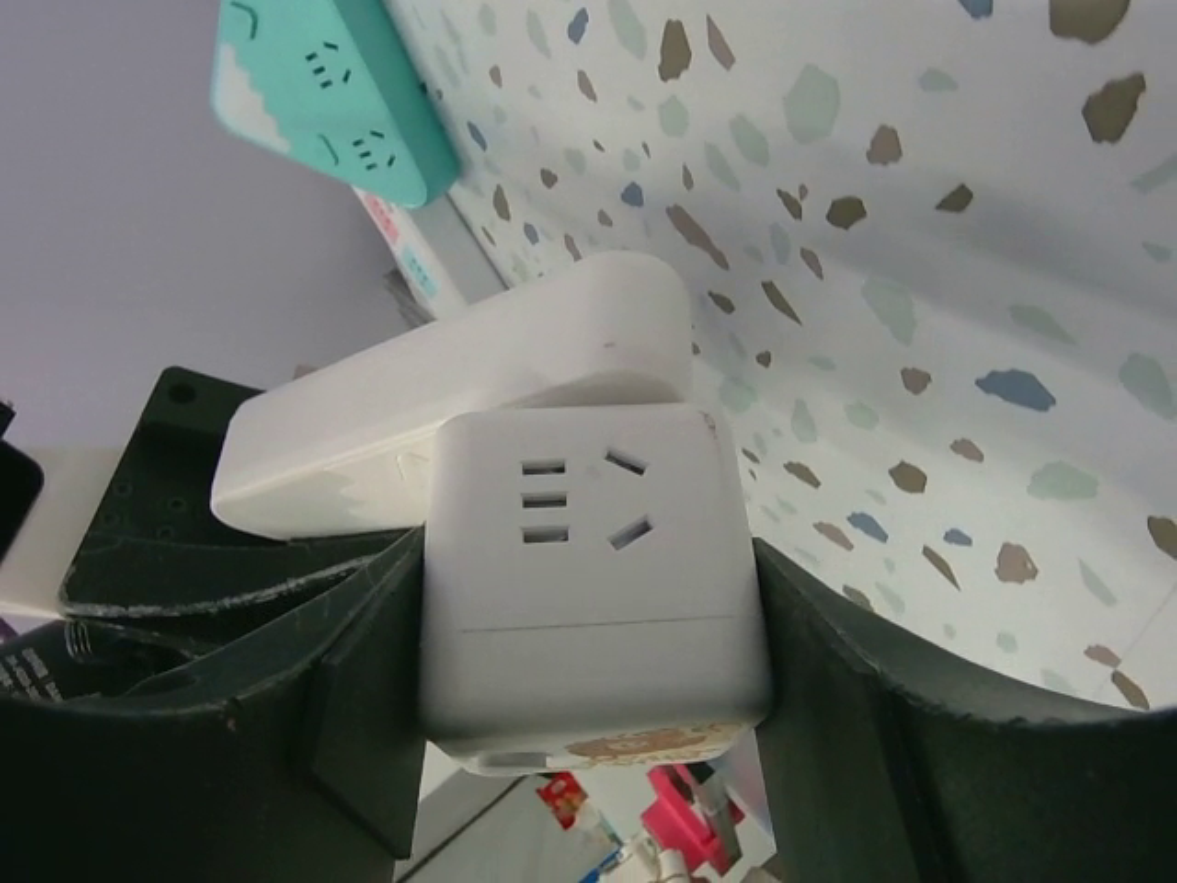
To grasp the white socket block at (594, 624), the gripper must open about 5 cm.
